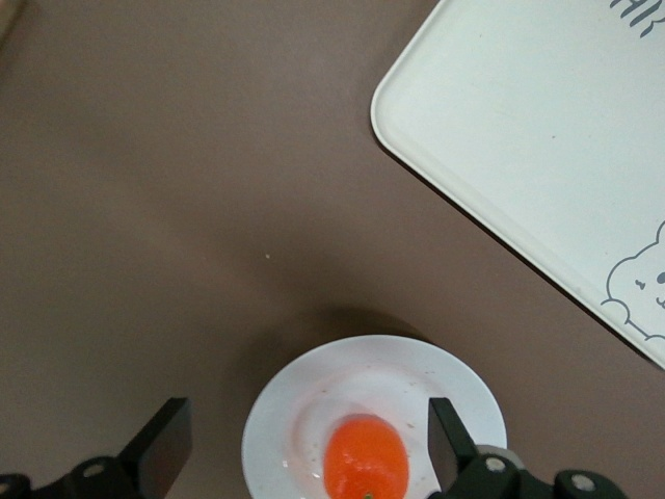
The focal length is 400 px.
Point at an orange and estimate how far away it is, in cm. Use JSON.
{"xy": [365, 457], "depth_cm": 33.7}
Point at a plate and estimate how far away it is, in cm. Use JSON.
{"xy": [312, 395], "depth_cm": 35.7}
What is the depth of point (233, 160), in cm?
32.1
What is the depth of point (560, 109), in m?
0.31
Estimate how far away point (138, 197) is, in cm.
32.6
